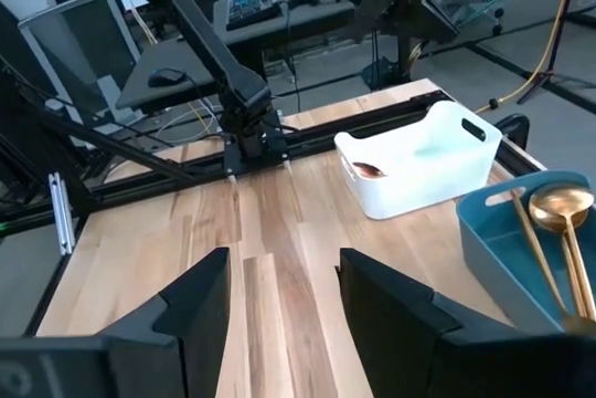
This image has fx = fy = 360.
**Question:** Would swinging the camera right bring the white bin @ (443, 176) closer to the middle of the image?
**Answer:** Yes.

**Question:** If the camera panned left, would the white bin @ (443, 176)'s distance from the centre of the view grow?
**Answer:** Yes.

